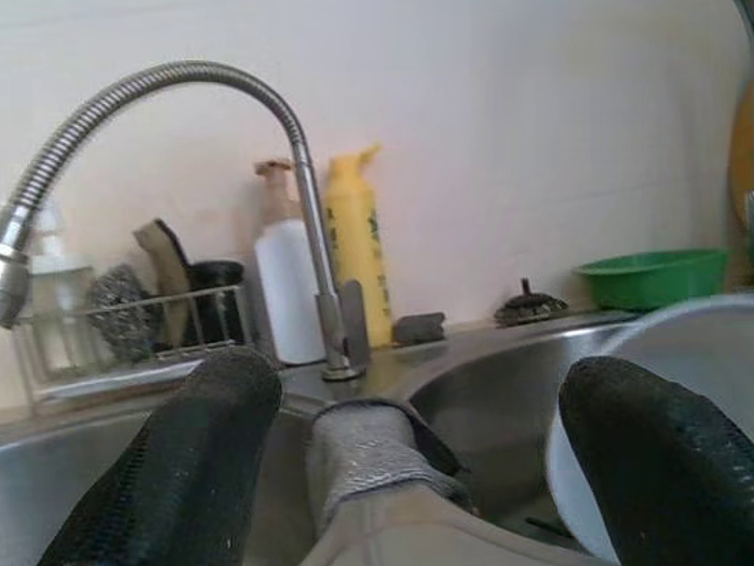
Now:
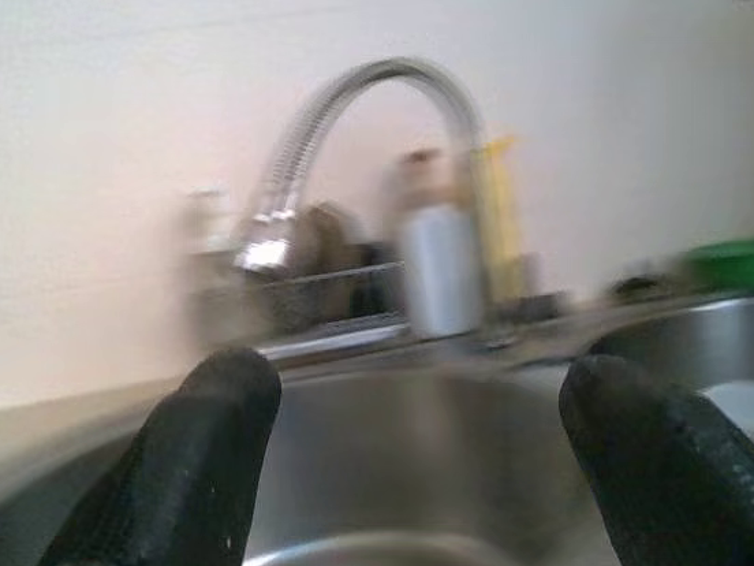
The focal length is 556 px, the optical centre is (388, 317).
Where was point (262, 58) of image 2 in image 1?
[97, 63]
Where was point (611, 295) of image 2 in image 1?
[493, 316]
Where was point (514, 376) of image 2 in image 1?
[324, 418]
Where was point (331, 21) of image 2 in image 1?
[172, 22]
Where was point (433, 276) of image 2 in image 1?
[281, 300]
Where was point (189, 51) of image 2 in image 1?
[12, 56]
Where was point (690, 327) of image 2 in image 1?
[568, 353]
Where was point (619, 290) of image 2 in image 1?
[501, 310]
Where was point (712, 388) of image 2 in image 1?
hidden
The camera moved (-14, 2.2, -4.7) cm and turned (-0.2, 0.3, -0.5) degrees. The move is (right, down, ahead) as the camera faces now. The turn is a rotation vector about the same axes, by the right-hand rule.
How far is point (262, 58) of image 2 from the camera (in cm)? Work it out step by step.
Match in image 1: (97, 63)
Lens distortion: small
With the camera's turn undone = (97, 63) rotated by (0.2, -0.3, 0.5) degrees = (95, 57)
Disparity in x = 95 - 262 = -167 px
Pixels from centre = 95 - 388 = -293 px
Depth = (focal length * move right - pixels from centre * move ahead) / disparity = (556 * (-14) - (-293) * (-4.7)) / (-167) = (-7784 - 1377.1) / (-167) = -9161.1 / (-167) = 54.9 cm
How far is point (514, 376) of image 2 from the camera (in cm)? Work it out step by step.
Match in image 1: (324, 418)
Lens distortion: small
With the camera's turn undone = (324, 418) rotated by (0.2, -0.3, 0.5) degrees = (320, 415)
Disparity in x = 320 - 514 = -194 px
Pixels from centre = 320 - 388 = -68 px
Depth = (focal length * move right - pixels from centre * move ahead) / disparity = (556 * (-14) - (-68) * (-4.7)) / (-194) = (-7784 - 319.6) / (-194) = -8103.6 / (-194) = 41.8 cm
